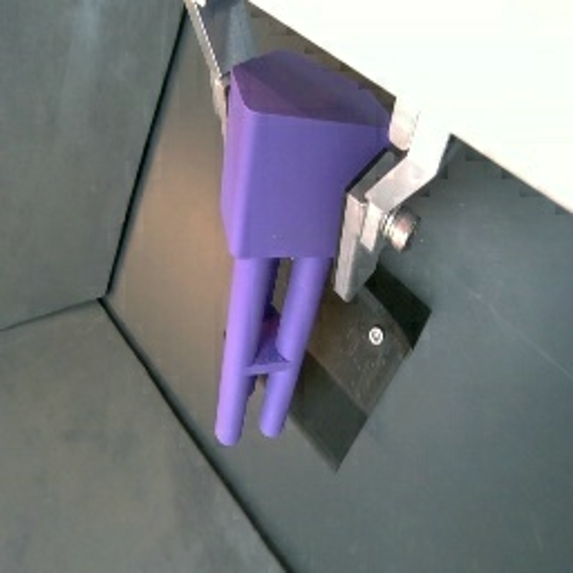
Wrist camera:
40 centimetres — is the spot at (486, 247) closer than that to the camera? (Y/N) Y.
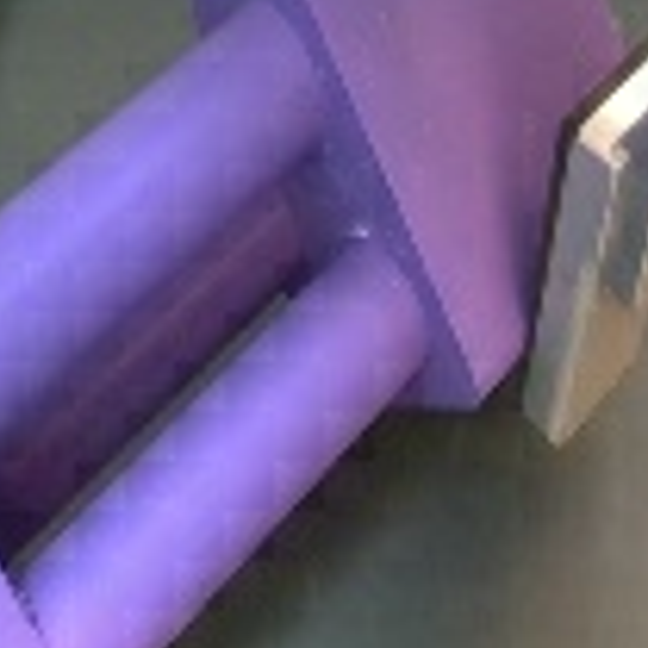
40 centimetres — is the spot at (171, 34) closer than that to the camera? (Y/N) Y.
